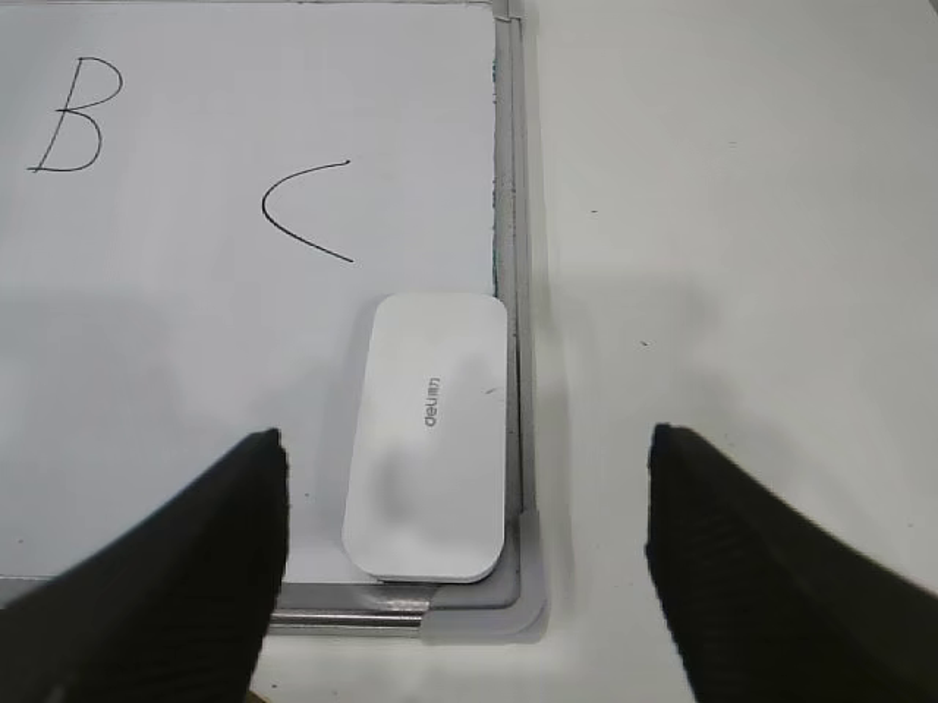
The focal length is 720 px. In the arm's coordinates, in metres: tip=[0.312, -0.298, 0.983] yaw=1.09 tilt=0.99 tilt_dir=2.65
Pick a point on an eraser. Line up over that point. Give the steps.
Eraser: pixel (428, 434)
Spot straight below the gripper: (454, 652)
Gap right in the image: about -0.010 m
Gap up in the image: about 0.076 m
Image right, in the arm's axes = (cos(yaw), sin(yaw)) = (cos(1.09), sin(1.09)) = (0.462, 0.887)
Image up, in the arm's axes = (-sin(yaw), cos(yaw)) = (-0.887, 0.462)
Move = gap right * image right + gap up * image up = -0.010 * (0.462, 0.887) + 0.076 * (-0.887, 0.462) = (-0.072, 0.026) m
Target = tip + move = (0.312, -0.298) + (-0.072, 0.026) = (0.240, -0.272) m
Length of the move = sqrt((-0.072)^2 + 0.026^2) = 0.077 m
Lined up before moving (within 0.02 m)? 0.077 >= 0.02, so no
